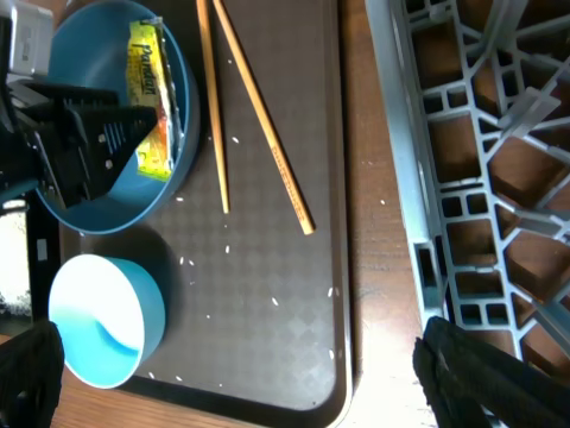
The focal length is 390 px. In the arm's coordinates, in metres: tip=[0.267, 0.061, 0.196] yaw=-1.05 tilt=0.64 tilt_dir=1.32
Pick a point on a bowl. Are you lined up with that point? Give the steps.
Bowl: pixel (88, 55)
Going straight down, the gripper lands at: (369, 261)
Offset right in the image ≈ -0.255 m
Offset up in the image ≈ 0.185 m
Image right, in the arm's axes = (cos(yaw), sin(yaw)) = (cos(-1.05), sin(-1.05)) = (0.498, -0.867)
Image up, in the arm's axes = (-sin(yaw), cos(yaw)) = (0.867, 0.498)
Move = offset right × image right + offset up × image up = -0.255 × (0.498, -0.867) + 0.185 × (0.867, 0.498) = (0.033, 0.313) m
Target = tip + move = (0.267, 0.061) + (0.033, 0.313) = (0.300, 0.374) m
Distance to move = √(0.033² + 0.313²) = 0.315 m
Lined up (within 0.02 m)? 0.315 ≥ 0.02, so no
